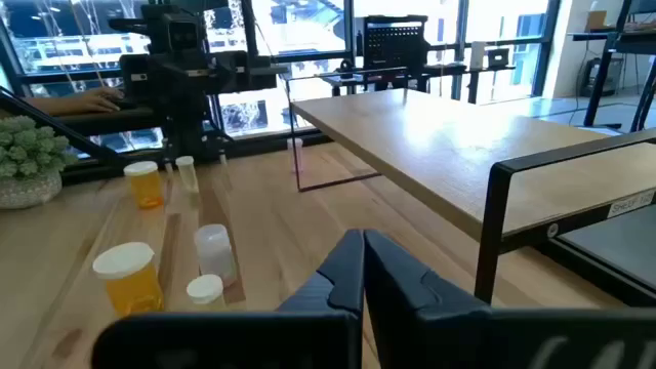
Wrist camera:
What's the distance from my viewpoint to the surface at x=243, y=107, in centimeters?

It's roughly 277.6 cm from the lens.

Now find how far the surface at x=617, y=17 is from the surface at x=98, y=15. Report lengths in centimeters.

roughly 455.9 cm

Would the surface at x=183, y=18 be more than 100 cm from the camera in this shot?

No

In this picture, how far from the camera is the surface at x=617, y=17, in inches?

It's about 119.5 in away.

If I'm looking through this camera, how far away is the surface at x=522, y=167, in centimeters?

Roughly 14.3 cm from the viewpoint.

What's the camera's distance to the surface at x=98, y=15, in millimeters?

It's roughly 2672 mm from the lens.

